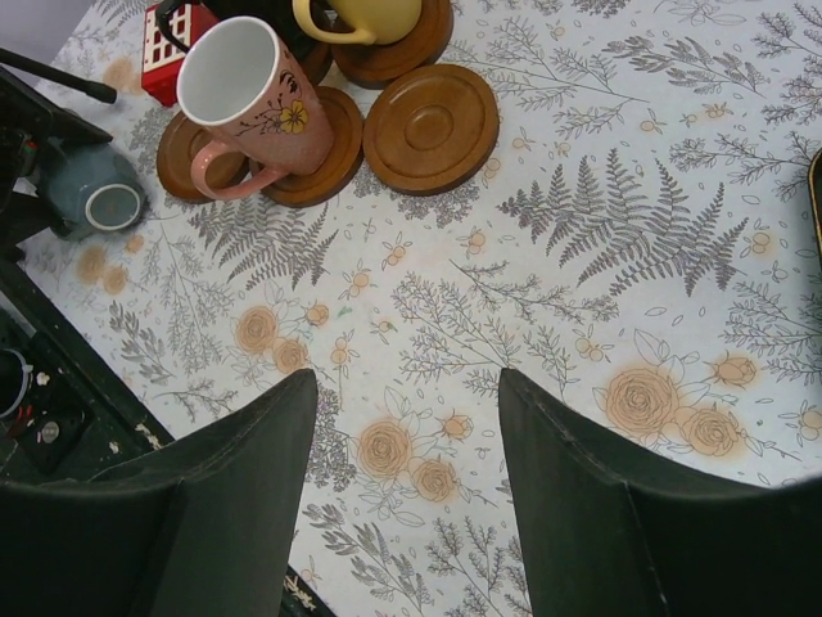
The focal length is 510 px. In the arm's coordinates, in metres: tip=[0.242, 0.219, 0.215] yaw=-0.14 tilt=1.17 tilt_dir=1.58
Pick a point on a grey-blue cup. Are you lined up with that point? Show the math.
Grey-blue cup: pixel (90, 183)
Going straight down, the gripper lands at: (509, 422)
Gap right in the picture: about -0.338 m
Gap up in the picture: about 0.202 m
Picture right, in the arm's axes = (cos(yaw), sin(yaw)) = (cos(-0.14), sin(-0.14)) = (0.990, -0.140)
Picture up, in the arm's axes = (-sin(yaw), cos(yaw)) = (0.140, 0.990)
Move = gap right * picture right + gap up * picture up = -0.338 * (0.990, -0.140) + 0.202 * (0.140, 0.990) = (-0.306, 0.247) m
Goal = tip + move = (0.242, 0.219) + (-0.306, 0.247) = (-0.064, 0.466) m
Distance to move = sqrt((-0.306)^2 + 0.247^2) = 0.393 m
Lined up (within 0.02 m)? 0.393 >= 0.02, so no
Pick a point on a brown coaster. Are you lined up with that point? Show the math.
Brown coaster: pixel (369, 64)
Going straight down, the gripper lands at: (509, 422)
Gap right in the picture: about -0.100 m
Gap up in the picture: about 0.295 m
Picture right, in the arm's axes = (cos(yaw), sin(yaw)) = (cos(-0.14), sin(-0.14)) = (0.990, -0.140)
Picture up, in the arm's axes = (-sin(yaw), cos(yaw)) = (0.140, 0.990)
Move = gap right * picture right + gap up * picture up = -0.100 * (0.990, -0.140) + 0.295 * (0.140, 0.990) = (-0.058, 0.306) m
Goal = tip + move = (0.242, 0.219) + (-0.058, 0.306) = (0.184, 0.525) m
Distance to move = sqrt((-0.058)^2 + 0.306^2) = 0.311 m
Lined up (within 0.02 m)? 0.311 >= 0.02, so no
